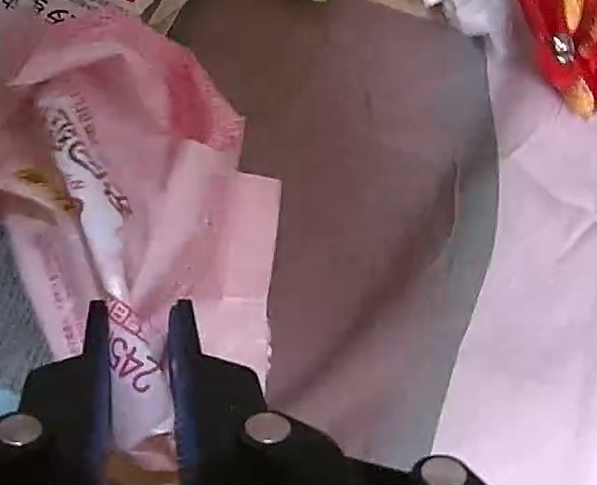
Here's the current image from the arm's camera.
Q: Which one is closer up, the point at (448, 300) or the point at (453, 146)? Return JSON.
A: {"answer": "point at (448, 300)"}
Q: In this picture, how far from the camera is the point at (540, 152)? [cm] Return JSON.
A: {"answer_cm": 21.5}
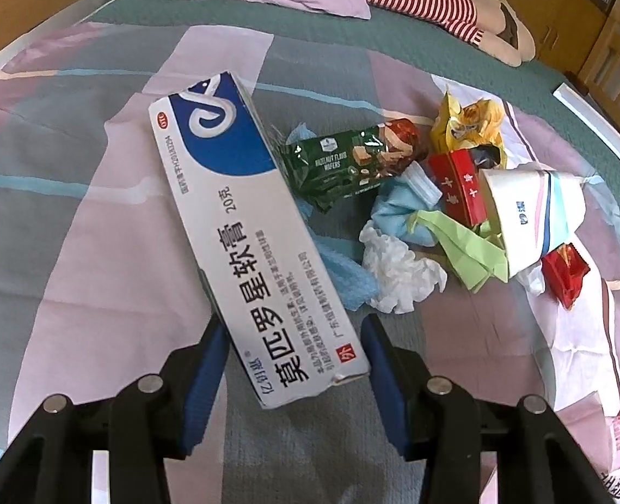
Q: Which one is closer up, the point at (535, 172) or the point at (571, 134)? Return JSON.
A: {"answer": "point at (535, 172)"}
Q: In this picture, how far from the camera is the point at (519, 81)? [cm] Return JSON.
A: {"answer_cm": 69.1}
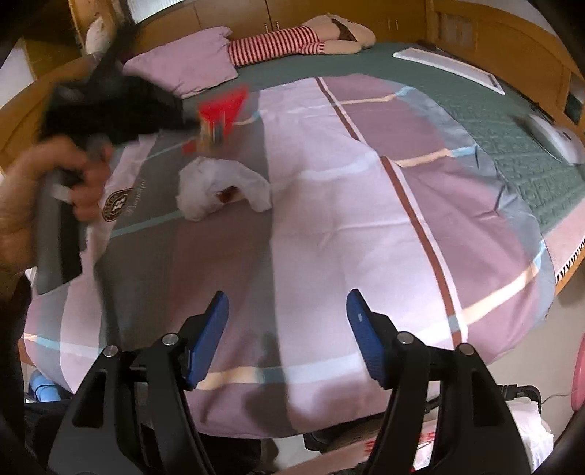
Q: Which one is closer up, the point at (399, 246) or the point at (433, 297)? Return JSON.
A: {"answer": "point at (433, 297)"}
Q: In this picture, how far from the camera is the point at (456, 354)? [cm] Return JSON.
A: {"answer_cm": 6.1}
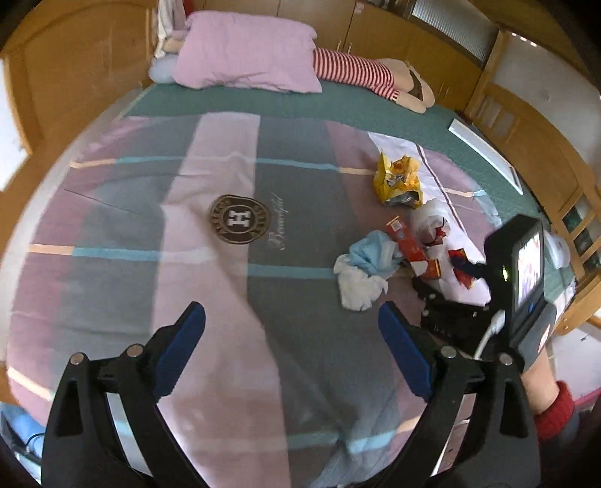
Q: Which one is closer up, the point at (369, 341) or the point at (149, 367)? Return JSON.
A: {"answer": "point at (149, 367)"}
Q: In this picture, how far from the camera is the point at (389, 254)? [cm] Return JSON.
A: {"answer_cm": 25.7}
